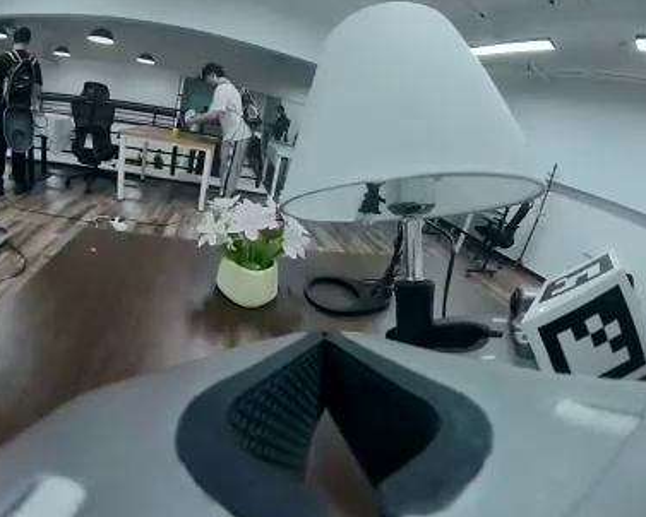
Q: From the camera's viewpoint, is point <461, 314> closer in than point <203, 0>? Reply YES or NO.
A: YES.
Q: From the camera's viewpoint, is point <532, 136> closer in than point <120, 139>? Reply YES or NO.
A: NO.
Q: From the camera's viewpoint, is point <177, 160> closer in than point <161, 139>? Reply YES or NO.
A: NO.
